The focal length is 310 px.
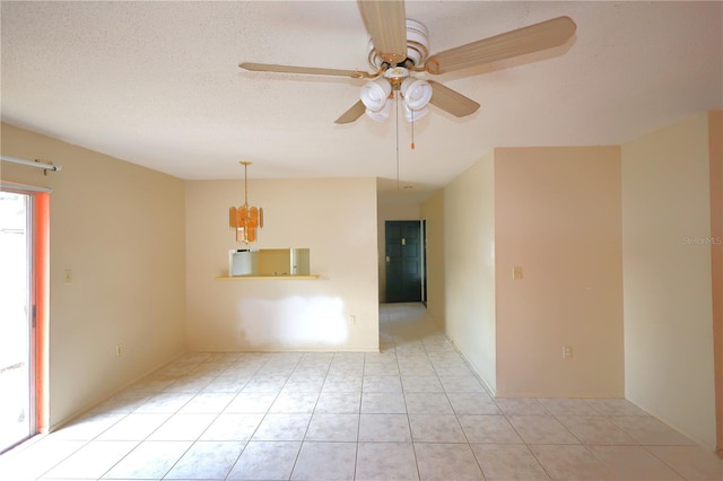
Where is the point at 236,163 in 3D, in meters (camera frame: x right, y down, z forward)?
(-1.34, -0.83, 3.30)

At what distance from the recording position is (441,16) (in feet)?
3.76

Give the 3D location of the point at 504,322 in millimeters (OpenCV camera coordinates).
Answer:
(1324, 759, 2844)

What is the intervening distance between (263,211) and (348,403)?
2.60 m

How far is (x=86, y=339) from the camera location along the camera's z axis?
2688 mm

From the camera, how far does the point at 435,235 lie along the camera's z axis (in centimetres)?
553

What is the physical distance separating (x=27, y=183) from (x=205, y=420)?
2233 millimetres

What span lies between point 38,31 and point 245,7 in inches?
33.9

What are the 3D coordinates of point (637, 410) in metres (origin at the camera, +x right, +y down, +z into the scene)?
(2.35, 1.44, 2.61)

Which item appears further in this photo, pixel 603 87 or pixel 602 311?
pixel 602 311

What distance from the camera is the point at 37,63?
1.42m

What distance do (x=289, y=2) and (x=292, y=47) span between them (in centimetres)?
26

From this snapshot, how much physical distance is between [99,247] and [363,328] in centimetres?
298

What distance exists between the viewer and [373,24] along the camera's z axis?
87cm

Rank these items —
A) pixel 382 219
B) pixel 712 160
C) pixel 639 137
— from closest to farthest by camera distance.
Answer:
pixel 712 160, pixel 639 137, pixel 382 219

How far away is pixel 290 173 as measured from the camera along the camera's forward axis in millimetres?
3809

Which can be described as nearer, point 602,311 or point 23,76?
point 23,76

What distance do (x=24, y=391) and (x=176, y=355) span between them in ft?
5.47

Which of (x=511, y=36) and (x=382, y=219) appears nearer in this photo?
(x=511, y=36)

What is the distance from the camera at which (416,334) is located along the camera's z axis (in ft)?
15.9

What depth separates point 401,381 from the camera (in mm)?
3209

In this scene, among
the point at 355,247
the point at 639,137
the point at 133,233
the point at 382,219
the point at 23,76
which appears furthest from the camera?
the point at 382,219

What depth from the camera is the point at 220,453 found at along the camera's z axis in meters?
2.12
